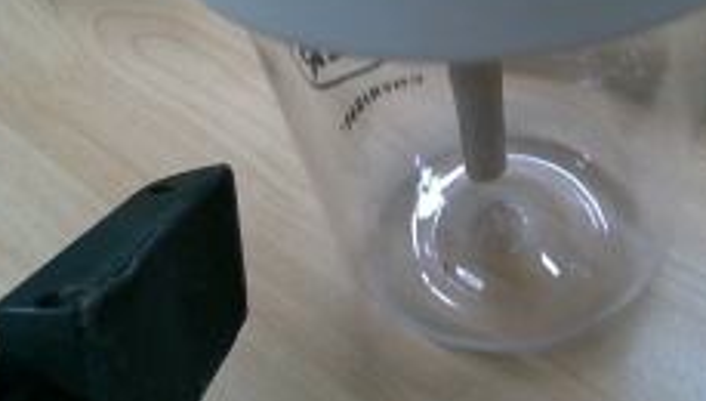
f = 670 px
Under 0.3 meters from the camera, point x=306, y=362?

yes

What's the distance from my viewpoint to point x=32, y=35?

roughly 0.243 meters

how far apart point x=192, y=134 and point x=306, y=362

roughly 0.081 meters

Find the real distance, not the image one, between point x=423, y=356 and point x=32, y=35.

roughly 0.182 meters

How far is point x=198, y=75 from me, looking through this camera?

roughly 0.211 meters

